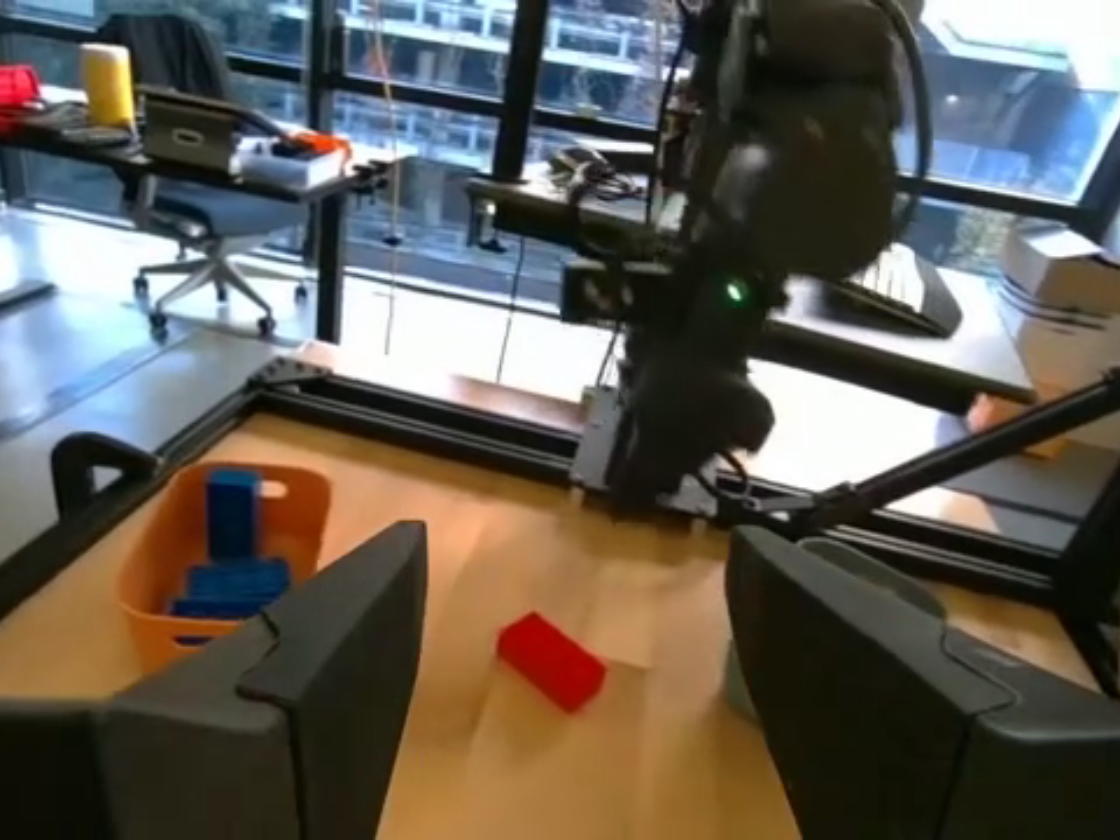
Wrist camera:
For someone facing the lens head-on, which arm, right or left, could reach the blue block near (x=232, y=491) without crossing their body?
right

If a text caption were centered exactly between the blue block near (x=232, y=491) and the red block near (x=542, y=654), on which side of the caption would the red block near (x=542, y=654) be: left or right?
right

Does the part of the orange tray near (x=169, y=549) fall inside the left half of the frame?
yes

If an object sitting exactly at the photo's centre swapped places with the orange tray near (x=169, y=549), which way would the orange tray near (x=169, y=549) move, left or right?
right

